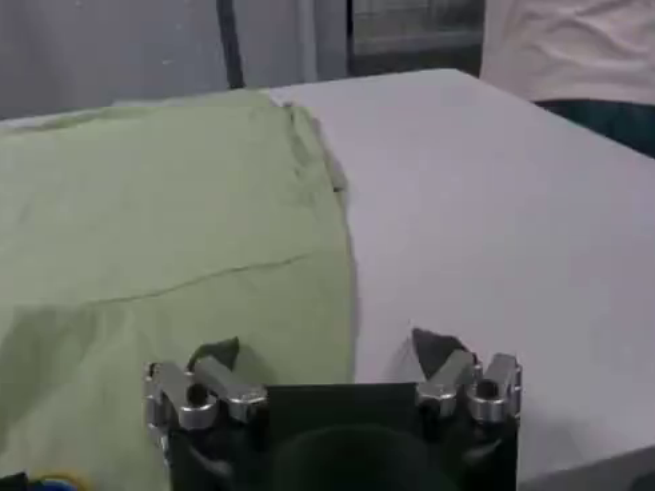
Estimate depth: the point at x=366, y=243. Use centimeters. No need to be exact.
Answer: 27 centimeters
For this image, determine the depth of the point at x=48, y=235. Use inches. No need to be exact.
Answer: 11 inches
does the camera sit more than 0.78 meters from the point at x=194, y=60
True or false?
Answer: true
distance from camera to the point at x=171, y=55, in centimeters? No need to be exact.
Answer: 174 centimeters
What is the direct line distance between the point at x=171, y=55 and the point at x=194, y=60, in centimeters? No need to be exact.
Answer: 9 centimeters
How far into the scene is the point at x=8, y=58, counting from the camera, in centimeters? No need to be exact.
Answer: 163 centimeters
